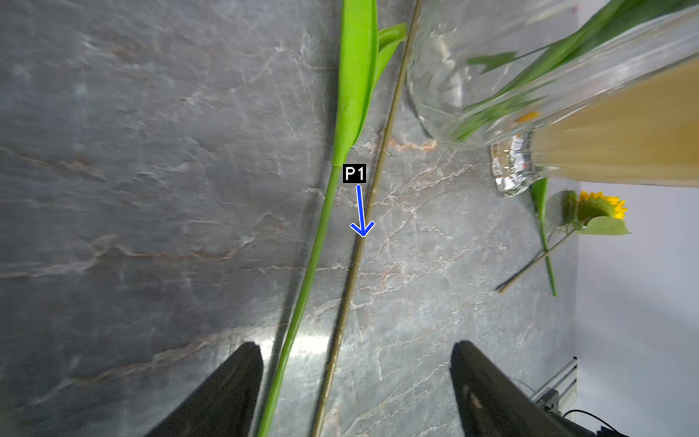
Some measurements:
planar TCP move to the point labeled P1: 0.007m to the right and 0.008m up.
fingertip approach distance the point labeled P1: 0.072m.
